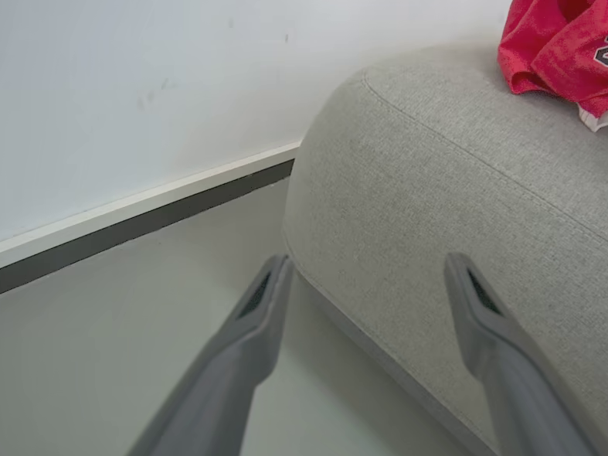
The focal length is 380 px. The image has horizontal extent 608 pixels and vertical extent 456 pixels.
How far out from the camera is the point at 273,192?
71.3cm

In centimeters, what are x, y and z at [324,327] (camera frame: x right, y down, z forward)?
(3.0, 13.8, 52.4)

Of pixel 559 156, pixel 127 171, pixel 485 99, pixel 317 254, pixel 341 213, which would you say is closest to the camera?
pixel 559 156

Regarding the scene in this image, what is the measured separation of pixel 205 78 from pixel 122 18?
11.9 centimetres

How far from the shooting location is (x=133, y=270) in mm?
546

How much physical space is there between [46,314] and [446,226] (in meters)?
0.47

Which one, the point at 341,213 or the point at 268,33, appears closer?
the point at 341,213

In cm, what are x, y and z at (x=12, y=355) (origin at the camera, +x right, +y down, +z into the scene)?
(-31.6, 14.0, 44.3)

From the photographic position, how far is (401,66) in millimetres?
343

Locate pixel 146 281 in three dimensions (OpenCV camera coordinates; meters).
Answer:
(-0.209, 0.073, 0.538)

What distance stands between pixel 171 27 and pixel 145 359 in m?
0.38

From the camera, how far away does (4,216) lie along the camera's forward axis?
0.44 metres

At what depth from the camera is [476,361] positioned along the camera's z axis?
0.08 metres

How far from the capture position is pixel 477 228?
264 millimetres

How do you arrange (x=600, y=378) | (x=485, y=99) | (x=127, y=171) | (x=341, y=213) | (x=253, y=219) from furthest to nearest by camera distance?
1. (x=253, y=219)
2. (x=127, y=171)
3. (x=341, y=213)
4. (x=485, y=99)
5. (x=600, y=378)

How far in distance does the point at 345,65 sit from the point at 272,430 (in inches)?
22.98

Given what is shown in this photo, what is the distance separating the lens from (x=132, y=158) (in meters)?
0.51

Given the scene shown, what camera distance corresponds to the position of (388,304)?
348 mm

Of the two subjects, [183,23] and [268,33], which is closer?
[183,23]

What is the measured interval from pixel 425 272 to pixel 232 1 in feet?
1.28

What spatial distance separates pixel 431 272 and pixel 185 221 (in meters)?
0.44

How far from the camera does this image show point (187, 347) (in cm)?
47.6

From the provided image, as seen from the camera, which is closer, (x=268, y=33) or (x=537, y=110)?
(x=537, y=110)
